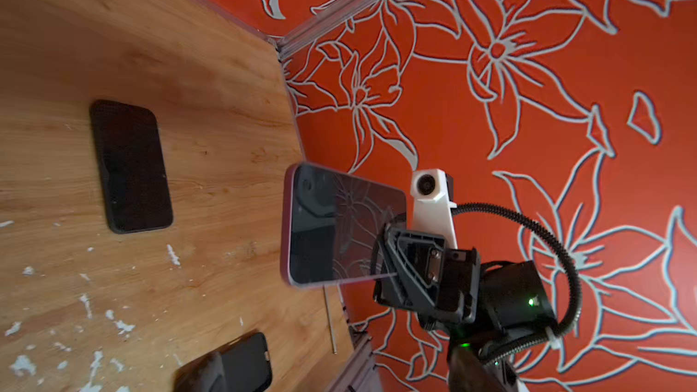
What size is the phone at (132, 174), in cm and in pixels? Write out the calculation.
True size ≈ 15.0 cm
Endpoints: (120, 103), (142, 230)
Apparent size = sqrt((142 - 120)^2 + (230 - 103)^2) = 129 px
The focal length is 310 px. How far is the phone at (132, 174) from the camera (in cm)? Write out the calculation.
Distance from the camera = focal length * true size / apparent size = 310 * 15.0 / 129 = 36.0 cm
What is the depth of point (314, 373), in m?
0.570
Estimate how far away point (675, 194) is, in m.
0.513
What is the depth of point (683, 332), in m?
0.519
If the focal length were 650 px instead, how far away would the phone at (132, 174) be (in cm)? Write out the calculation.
Distance from the camera = focal length * true size / apparent size = 650 * 15.0 / 129 = 75.6 cm
